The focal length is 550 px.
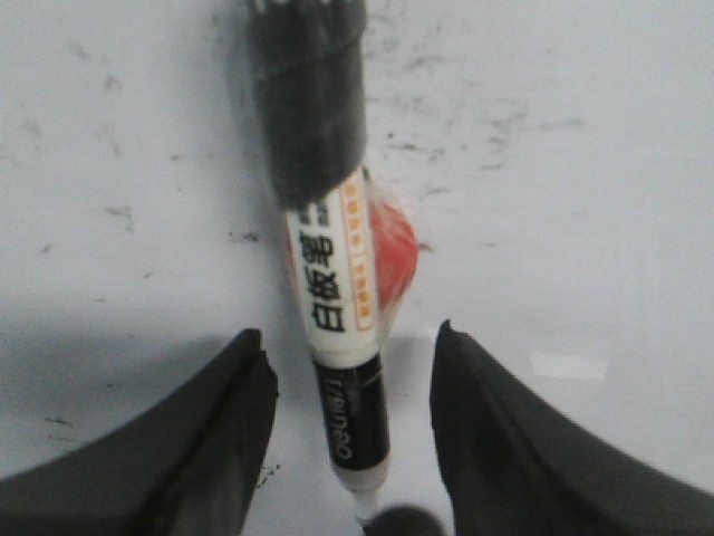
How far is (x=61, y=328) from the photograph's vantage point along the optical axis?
0.452 ft

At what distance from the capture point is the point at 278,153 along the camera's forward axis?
92 mm

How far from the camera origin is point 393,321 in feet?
0.432

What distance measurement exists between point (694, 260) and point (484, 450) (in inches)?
2.94

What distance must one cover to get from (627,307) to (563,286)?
17mm

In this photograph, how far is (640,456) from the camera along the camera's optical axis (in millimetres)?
154

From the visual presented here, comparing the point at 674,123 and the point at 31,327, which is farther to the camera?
the point at 31,327

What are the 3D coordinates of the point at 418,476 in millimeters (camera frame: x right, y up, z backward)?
(18, -67, -158)

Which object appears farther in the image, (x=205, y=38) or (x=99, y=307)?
(x=99, y=307)

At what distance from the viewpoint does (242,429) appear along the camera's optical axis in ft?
0.331

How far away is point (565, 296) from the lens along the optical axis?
133 millimetres

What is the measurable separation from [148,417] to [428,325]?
72 millimetres

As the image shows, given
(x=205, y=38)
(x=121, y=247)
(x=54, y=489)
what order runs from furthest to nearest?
(x=121, y=247) > (x=205, y=38) > (x=54, y=489)

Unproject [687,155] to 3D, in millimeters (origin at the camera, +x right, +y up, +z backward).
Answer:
(70, 19, -118)

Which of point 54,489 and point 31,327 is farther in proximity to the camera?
point 31,327

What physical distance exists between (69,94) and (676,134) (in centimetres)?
12.6

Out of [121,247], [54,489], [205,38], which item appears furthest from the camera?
[121,247]

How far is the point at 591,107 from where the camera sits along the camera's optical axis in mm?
114

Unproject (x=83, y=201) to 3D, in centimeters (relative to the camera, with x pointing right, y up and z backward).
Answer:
(-6.2, 0.9, -12.4)

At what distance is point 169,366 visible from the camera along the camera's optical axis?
143 millimetres

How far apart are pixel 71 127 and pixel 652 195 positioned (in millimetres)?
126

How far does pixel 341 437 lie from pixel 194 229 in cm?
5.7

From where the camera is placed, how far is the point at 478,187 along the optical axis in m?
0.121
